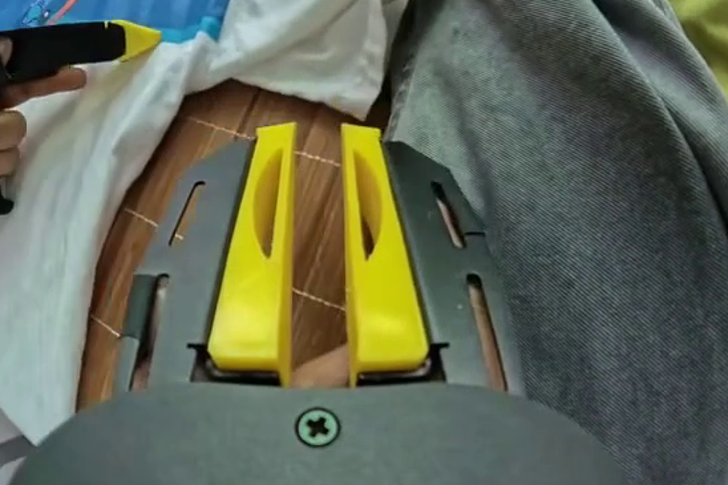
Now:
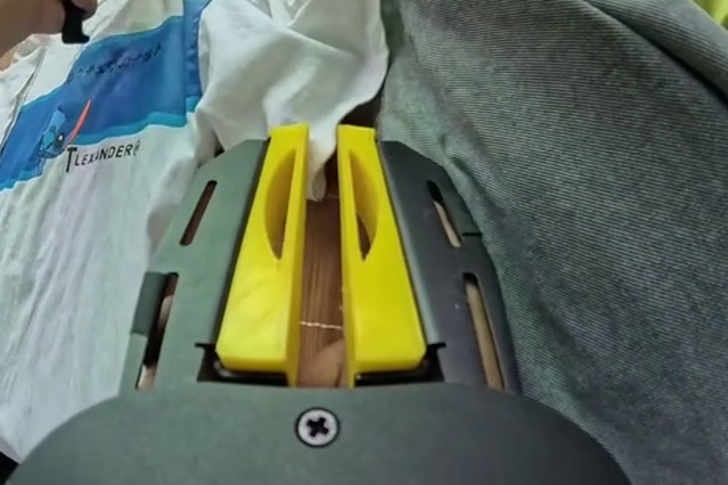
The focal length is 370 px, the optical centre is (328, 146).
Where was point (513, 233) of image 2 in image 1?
[510, 277]
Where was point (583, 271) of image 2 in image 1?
[560, 336]
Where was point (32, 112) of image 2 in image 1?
out of view
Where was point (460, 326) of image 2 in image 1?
on the gripper
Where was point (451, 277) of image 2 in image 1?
on the gripper
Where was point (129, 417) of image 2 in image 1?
on the gripper
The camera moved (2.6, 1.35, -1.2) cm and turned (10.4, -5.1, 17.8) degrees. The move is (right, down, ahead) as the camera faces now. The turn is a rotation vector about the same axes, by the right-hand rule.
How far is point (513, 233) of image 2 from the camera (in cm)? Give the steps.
Match in image 1: (510, 277)
Lens distortion: too large to triangulate
Estimated depth ≈ 11.5 cm
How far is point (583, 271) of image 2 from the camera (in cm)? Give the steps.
Match in image 1: (560, 336)
Lens distortion: too large to triangulate
Estimated depth ≈ 9.3 cm
